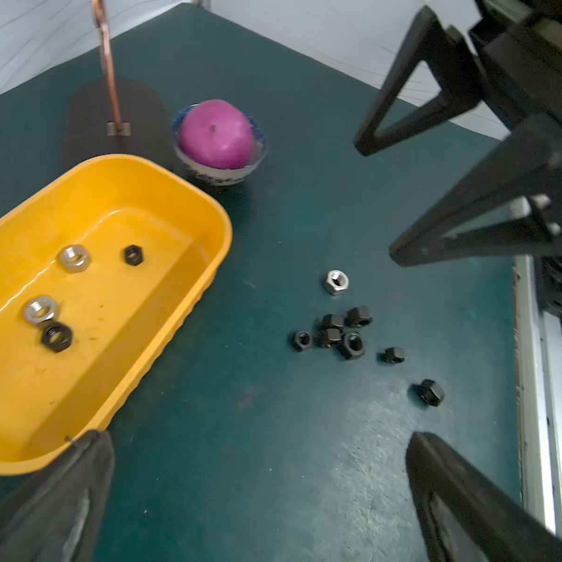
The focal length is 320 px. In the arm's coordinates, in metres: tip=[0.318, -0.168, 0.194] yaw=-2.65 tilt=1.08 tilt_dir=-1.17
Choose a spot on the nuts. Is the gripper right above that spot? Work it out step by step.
Nuts: pixel (49, 305)
Spot straight below the gripper: (218, 482)
Gap right in the image ≈ -0.160 m
Gap up in the image ≈ 0.123 m
Image right, in the arm's axes = (cos(yaw), sin(yaw)) = (cos(-2.65), sin(-2.65)) = (-0.882, -0.472)
Image up, in the arm's axes = (-sin(yaw), cos(yaw)) = (0.472, -0.882)
Move = gap right · image right + gap up · image up = -0.160 · (-0.882, -0.472) + 0.123 · (0.472, -0.882) = (0.199, -0.033) m
Goal = tip + move = (0.318, -0.168) + (0.199, -0.033) = (0.517, -0.201) m
Length of the move = √(0.199² + (-0.033)²) = 0.202 m
Lined up (within 0.02 m)? 0.202 ≥ 0.02, so no
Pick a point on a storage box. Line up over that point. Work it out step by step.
Storage box: pixel (9, 379)
Spot straight below the gripper: (218, 482)
Gap right in the image ≈ -0.171 m
Gap up in the image ≈ 0.064 m
Image right, in the arm's axes = (cos(yaw), sin(yaw)) = (cos(-2.65), sin(-2.65)) = (-0.882, -0.472)
Image up, in the arm's axes = (-sin(yaw), cos(yaw)) = (0.472, -0.882)
Move = gap right · image right + gap up · image up = -0.171 · (-0.882, -0.472) + 0.064 · (0.472, -0.882) = (0.181, 0.024) m
Goal = tip + move = (0.318, -0.168) + (0.181, 0.024) = (0.499, -0.144) m
Length of the move = √(0.181² + 0.024²) = 0.183 m
Lined up before moving (within 0.02 m)? 0.183 ≥ 0.02, so no
